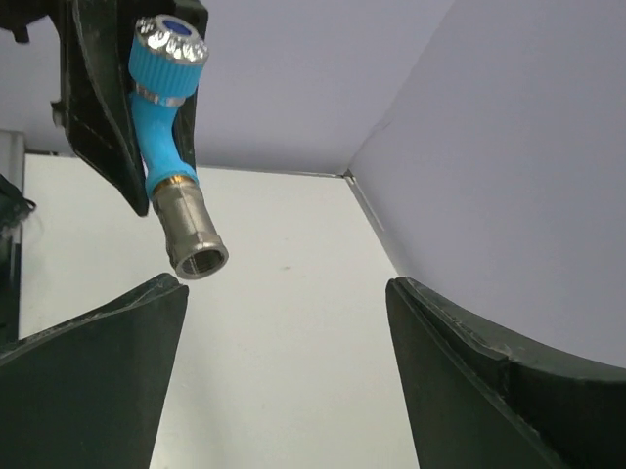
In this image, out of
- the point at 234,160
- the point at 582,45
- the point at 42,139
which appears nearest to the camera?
the point at 582,45

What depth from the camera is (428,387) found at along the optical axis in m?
0.107

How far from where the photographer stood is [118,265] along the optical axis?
645 millimetres

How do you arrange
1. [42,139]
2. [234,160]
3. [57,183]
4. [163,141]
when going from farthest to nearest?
[234,160]
[42,139]
[57,183]
[163,141]

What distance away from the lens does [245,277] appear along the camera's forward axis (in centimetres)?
73.8

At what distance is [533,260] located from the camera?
2.325ft

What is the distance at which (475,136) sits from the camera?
801mm

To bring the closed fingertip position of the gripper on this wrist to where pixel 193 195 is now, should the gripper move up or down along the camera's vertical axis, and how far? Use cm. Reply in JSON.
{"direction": "up", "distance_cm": 3.6}

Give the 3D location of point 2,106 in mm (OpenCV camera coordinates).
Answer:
(-524, -217, 678)

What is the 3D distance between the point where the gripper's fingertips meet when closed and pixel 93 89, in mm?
165

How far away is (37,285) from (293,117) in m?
0.600

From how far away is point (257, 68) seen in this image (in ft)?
2.638

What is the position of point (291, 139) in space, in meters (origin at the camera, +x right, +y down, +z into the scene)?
(-0.050, -0.222, 0.979)

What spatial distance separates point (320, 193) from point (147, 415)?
892 millimetres

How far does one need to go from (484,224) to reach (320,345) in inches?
14.65

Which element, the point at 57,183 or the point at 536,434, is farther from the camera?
the point at 57,183

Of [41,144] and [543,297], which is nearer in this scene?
[543,297]

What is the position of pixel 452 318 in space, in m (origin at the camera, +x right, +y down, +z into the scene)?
(0.033, 0.020, 0.103)

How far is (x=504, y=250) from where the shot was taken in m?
0.754

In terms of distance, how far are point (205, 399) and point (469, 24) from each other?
2.638 ft

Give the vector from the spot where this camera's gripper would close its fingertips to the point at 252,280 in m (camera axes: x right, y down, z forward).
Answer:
(-0.097, 0.064, 0.592)

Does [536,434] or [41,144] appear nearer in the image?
[536,434]

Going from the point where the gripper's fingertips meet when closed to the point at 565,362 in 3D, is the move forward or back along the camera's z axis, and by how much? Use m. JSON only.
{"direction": "back", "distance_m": 0.072}

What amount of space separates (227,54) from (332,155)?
15.78 inches

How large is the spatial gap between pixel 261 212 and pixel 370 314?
0.295 meters

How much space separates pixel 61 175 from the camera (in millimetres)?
707

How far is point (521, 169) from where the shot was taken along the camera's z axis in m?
0.725
